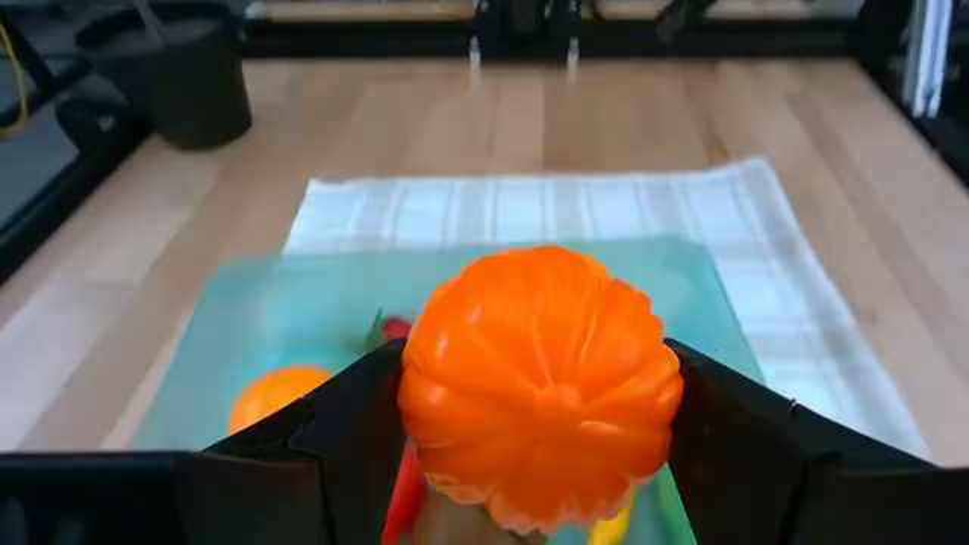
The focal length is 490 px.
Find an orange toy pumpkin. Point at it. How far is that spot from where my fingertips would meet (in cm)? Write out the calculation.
Where the fingertips would meet: pixel (534, 363), depth ~ 11.0 cm
Orange toy pumpkin: pixel (539, 383), depth ~ 7.4 cm
Forward = object depth - fingertip depth = 7.4 - 11.0 = -3.6 cm
Right of the fingertips ~ -0.2 cm
Down from the fingertips ~ -0.3 cm
Distance = sqrt(forward**2 + right**2 + down**2) = sqrt((-3.6)**2 + (-0.2)**2 + (-0.3)**2) = 3.6 cm
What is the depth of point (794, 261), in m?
0.322
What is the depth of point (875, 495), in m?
0.049
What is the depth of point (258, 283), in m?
0.258
